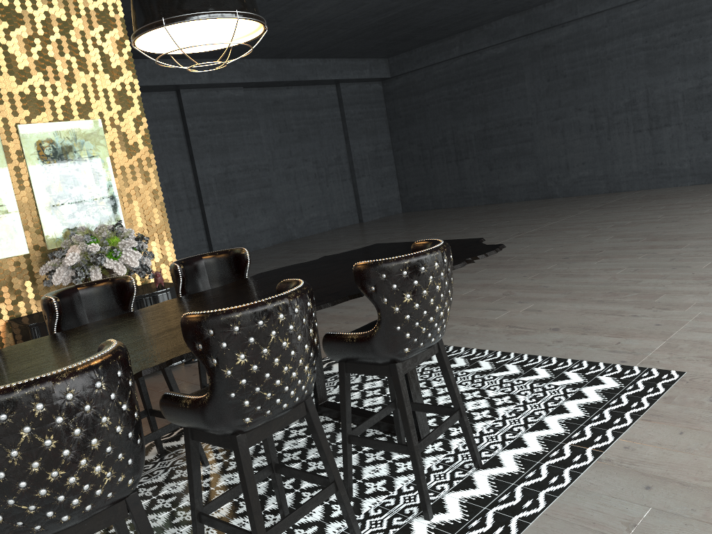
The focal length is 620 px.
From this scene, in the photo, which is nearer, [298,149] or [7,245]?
[7,245]

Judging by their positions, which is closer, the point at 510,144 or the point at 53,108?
the point at 53,108

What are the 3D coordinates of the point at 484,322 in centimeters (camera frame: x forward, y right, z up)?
(526, 109, -52)

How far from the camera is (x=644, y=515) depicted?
2315 mm

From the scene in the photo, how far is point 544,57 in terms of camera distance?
1406 centimetres

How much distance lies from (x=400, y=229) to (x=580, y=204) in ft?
12.4

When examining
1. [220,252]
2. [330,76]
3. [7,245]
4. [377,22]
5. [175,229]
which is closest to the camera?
[220,252]

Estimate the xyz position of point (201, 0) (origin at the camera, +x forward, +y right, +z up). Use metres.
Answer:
(2.57, -0.65, 1.09)

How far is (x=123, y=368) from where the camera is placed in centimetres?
165

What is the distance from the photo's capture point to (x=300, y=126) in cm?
1586

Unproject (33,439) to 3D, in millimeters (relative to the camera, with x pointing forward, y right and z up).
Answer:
(1453, -761, -422)

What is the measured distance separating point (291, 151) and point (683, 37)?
8.94m

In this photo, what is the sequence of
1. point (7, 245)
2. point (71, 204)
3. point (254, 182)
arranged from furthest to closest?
1. point (254, 182)
2. point (71, 204)
3. point (7, 245)

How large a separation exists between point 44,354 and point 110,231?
2740mm

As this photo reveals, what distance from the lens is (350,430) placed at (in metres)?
2.75

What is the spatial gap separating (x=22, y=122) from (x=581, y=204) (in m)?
10.4

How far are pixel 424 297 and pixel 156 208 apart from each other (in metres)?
4.29

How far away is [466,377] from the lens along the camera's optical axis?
4025 mm

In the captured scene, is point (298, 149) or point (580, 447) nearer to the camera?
point (580, 447)

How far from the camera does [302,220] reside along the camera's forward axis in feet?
52.1

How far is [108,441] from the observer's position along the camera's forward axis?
1.59m

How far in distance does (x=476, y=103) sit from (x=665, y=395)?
13.3m

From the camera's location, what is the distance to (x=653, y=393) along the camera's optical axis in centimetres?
332
